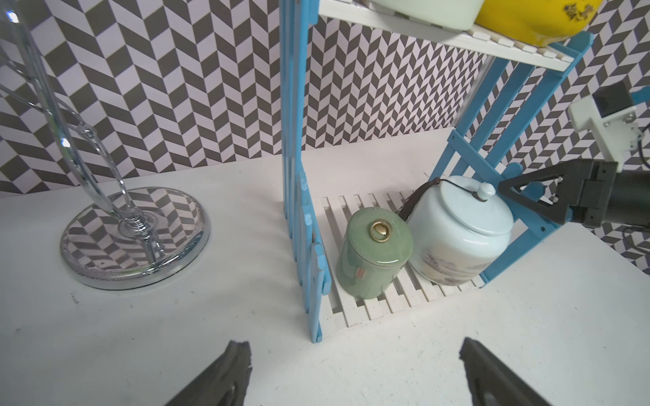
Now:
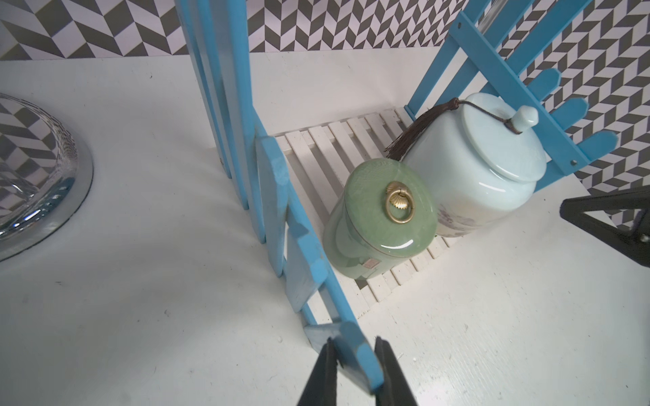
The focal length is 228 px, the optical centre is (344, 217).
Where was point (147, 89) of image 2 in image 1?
[235, 176]
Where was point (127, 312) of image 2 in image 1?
[228, 309]
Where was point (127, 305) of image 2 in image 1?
[228, 304]
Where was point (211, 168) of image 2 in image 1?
[274, 220]
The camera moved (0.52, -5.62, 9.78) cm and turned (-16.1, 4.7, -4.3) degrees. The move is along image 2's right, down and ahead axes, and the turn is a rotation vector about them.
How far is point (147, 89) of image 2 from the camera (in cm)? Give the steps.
In image 1: (235, 176)
Lens distortion: small, but non-square pixels can throw off triangulation
Depth by eye ≈ 26.0 cm
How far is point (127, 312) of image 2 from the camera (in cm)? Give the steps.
In image 1: (228, 309)
Lens distortion: small
Corrected for the turn = (228, 309) rotated by (16.1, -4.7, 4.3) degrees = (208, 234)
Disparity in x = 208 - 127 = 81 px
Pixels from centre = 208 - 344 = -136 px
Depth = (focal length × move right - pixels from centre × move ahead) / disparity = (228 × 0.52 - (-136) × 9.78) / 81 = (118.56 - (-1330.08)) / 81 = 1448.64 / 81 = 17.9 cm
